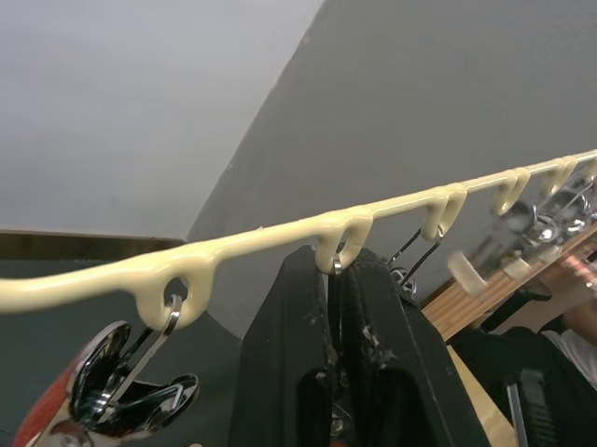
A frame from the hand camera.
### Tell me the distance from the viewpoint to pixel (572, 42).
A. 0.468 meters
B. 0.105 meters
C. 0.986 meters
D. 0.222 meters
A

### Tell me the distance from the viewpoint to pixel (364, 254).
A. 0.038 meters
B. 0.082 meters
C. 0.008 meters
D. 0.017 meters
B

### Tell me the distance from the viewpoint to the clip at (338, 264).
A. 0.169 meters
B. 0.081 meters
B

### Tell me the distance from the viewpoint to pixel (359, 253).
A. 0.087 meters
B. 0.053 meters
C. 0.143 meters
A

### Tell me the distance from the viewpoint to pixel (413, 313).
A. 0.032 meters
B. 0.007 meters
C. 0.071 meters
D. 0.015 meters
C

### Tell me the distance from the viewpoint to pixel (583, 43).
A. 0.956 meters
B. 0.459 meters
B

### From where this photo was taken, how far away is pixel (146, 300)?
A. 0.068 meters
B. 0.251 meters
C. 0.130 meters
D. 0.035 meters
A

